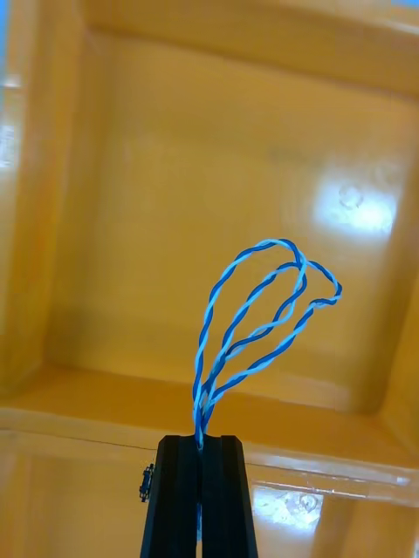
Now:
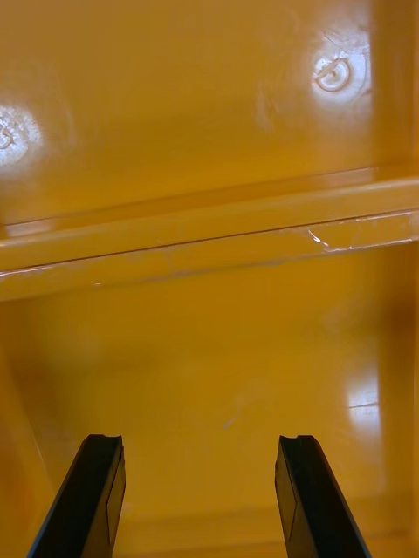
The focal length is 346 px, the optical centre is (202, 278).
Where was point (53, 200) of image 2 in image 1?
[127, 364]
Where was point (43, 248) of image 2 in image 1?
[130, 435]
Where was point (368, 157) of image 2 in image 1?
[351, 405]
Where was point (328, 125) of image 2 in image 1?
[332, 379]
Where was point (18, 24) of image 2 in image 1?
[154, 252]
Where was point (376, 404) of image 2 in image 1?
out of view
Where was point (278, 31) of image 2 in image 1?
[320, 315]
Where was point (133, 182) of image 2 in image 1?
[190, 372]
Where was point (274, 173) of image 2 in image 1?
[288, 396]
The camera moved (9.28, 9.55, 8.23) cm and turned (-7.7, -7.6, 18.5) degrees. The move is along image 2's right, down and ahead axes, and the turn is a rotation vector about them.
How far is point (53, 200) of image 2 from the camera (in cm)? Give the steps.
In image 1: (127, 364)
Lens distortion: small
With the camera's turn undone = (127, 364) rotated by (7.7, 7.6, -18.5) degrees = (197, 327)
Parallax in x = 197 - 53 = 144 px
Pixels from centre = 197 - 202 = -5 px
Depth = (focal length * move right - pixels from centre * move ahead) / parallax = (346 * 9.28 - (-5) * 8.23) / 144 = (3210.88 - (-41.15)) / 144 = 3252.03 / 144 = 22.6 cm
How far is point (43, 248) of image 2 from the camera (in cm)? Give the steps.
In image 1: (130, 435)
Lens distortion: small
With the camera's turn undone = (130, 435) rotated by (7.7, 7.6, -18.5) degrees = (221, 388)
Parallax in x = 221 - 43 = 178 px
Pixels from centre = 221 - 202 = 19 px
Depth = (focal length * move right - pixels from centre * move ahead) / parallax = (346 * 9.28 - 19 * 8.23) / 178 = (3210.88 - 156.37) / 178 = 3054.51 / 178 = 17.2 cm
